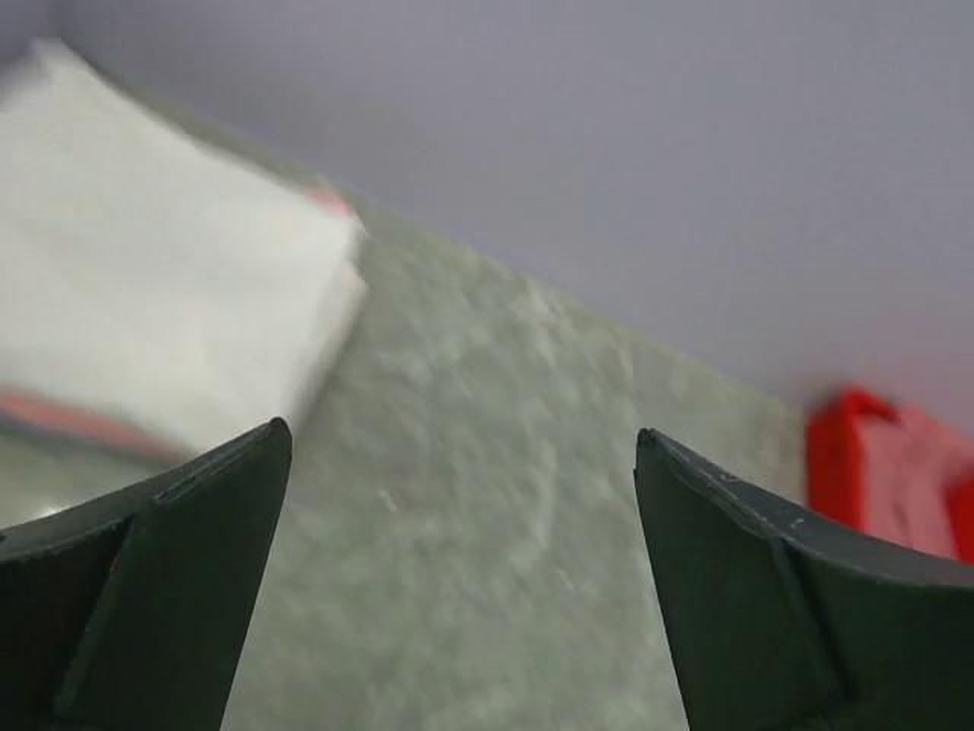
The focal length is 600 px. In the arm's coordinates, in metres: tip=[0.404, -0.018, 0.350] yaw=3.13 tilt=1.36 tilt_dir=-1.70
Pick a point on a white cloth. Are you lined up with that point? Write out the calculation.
White cloth: pixel (180, 290)
Spot straight below the gripper: (257, 575)
Gap right in the picture: about -0.090 m
Gap up in the picture: about 0.172 m
Picture right, in the arm's axes = (cos(yaw), sin(yaw)) = (cos(3.13), sin(3.13)) = (-1.000, 0.012)
Picture up, in the arm's axes = (-sin(yaw), cos(yaw)) = (-0.012, -1.000)
Move = gap right * picture right + gap up * picture up = -0.090 * (-1.000, 0.012) + 0.172 * (-0.012, -1.000) = (0.088, -0.173) m
Target = tip + move = (0.404, -0.018) + (0.088, -0.173) = (0.492, -0.191) m
Length of the move = sqrt(0.088^2 + (-0.173)^2) = 0.194 m
Lined up (within 0.02 m)? 0.194 >= 0.02, so no
